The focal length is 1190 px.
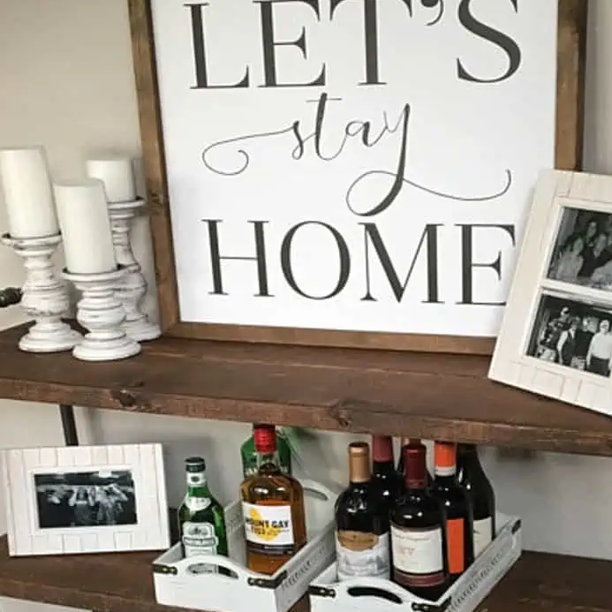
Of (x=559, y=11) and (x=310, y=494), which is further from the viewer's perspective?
(x=310, y=494)

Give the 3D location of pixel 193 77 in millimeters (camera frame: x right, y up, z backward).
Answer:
(-174, 355, -1846)

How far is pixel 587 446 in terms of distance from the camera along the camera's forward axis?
56.2 inches

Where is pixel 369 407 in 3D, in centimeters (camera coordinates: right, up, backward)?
(8, -13, -155)

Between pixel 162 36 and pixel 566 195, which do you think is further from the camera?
pixel 162 36

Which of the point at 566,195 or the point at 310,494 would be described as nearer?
the point at 566,195

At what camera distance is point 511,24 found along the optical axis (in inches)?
64.5

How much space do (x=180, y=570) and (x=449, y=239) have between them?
2.09 ft

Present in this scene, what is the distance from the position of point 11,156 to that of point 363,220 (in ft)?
1.83

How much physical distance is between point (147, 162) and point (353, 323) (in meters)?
0.42

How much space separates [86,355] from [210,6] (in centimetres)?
57

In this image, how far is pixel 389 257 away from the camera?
180 cm

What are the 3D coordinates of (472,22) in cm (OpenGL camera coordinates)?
(23, 39, -166)

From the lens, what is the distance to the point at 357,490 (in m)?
1.71

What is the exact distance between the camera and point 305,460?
201 centimetres

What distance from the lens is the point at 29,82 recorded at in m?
2.02

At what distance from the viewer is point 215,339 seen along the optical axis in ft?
6.28

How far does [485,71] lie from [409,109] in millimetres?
124

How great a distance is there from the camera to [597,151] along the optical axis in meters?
1.69

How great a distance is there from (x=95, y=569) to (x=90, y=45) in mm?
864

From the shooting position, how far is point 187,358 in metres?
1.82
